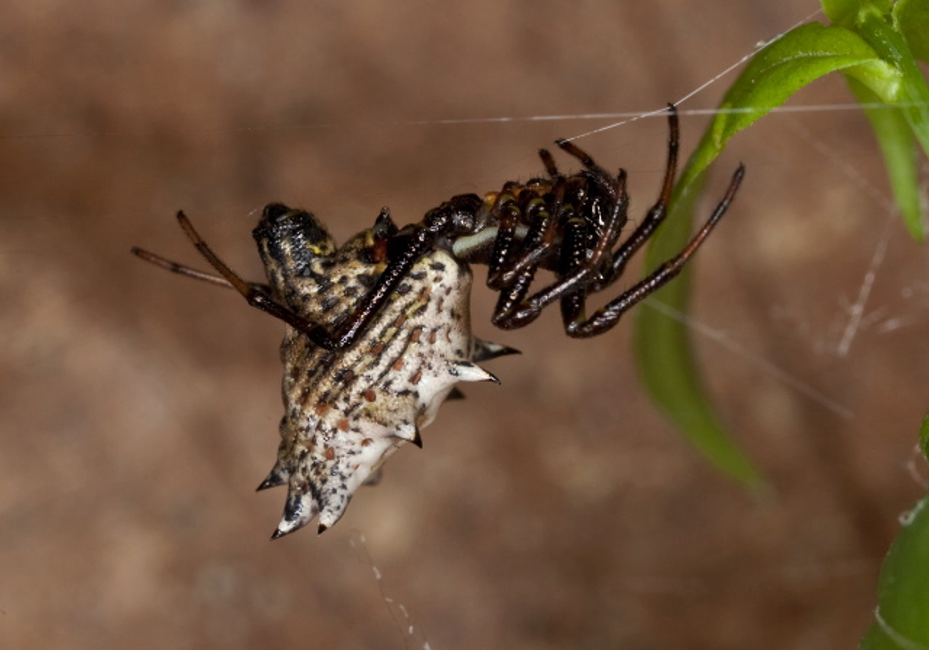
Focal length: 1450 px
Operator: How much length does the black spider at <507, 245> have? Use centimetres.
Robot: approx. 1.3 cm
